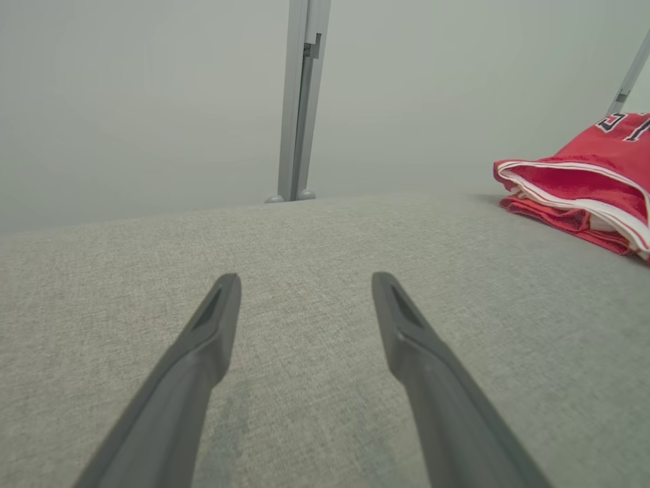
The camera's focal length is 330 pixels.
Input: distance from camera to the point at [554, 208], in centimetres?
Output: 32.6 centimetres.
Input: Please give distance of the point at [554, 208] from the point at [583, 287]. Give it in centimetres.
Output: 13.1 centimetres.
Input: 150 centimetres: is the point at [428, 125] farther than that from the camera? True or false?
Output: False.
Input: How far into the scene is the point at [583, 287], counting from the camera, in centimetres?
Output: 22.3 centimetres.
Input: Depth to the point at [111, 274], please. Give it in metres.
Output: 0.180 metres.
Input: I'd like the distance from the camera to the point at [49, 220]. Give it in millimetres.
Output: 434 millimetres.
